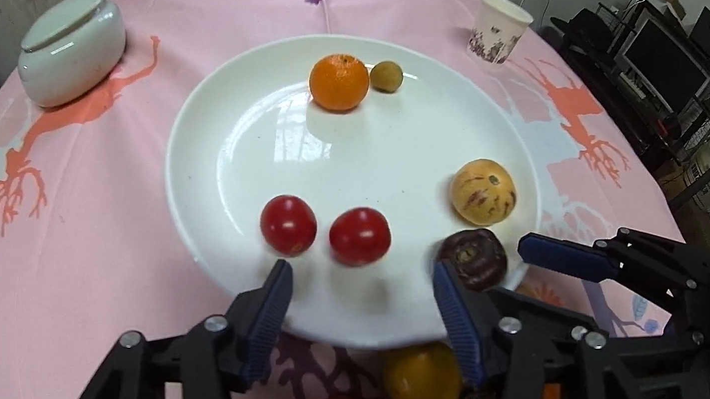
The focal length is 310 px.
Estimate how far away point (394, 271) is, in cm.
17.2
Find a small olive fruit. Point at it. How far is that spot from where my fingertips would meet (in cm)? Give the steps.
Where the fingertips would meet: at (360, 266), depth ≈ 13.1 cm
Small olive fruit: at (385, 77), depth ≈ 25.3 cm
Forward = object depth - fingertip depth = 25.3 - 13.1 = 12.2 cm
Right of the fingertips ≈ 2.1 cm
Down from the fingertips ≈ -12.9 cm
Distance = √(forward² + right² + down²) = √(12.2² + 2.1² + (-12.9)²) = 17.9 cm
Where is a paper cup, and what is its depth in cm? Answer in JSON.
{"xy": [499, 29], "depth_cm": 30.1}
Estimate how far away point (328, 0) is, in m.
0.348
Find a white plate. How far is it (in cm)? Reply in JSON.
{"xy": [362, 159], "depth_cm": 21.7}
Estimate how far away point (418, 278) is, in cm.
17.2
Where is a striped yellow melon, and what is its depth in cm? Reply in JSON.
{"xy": [483, 198], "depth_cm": 17.6}
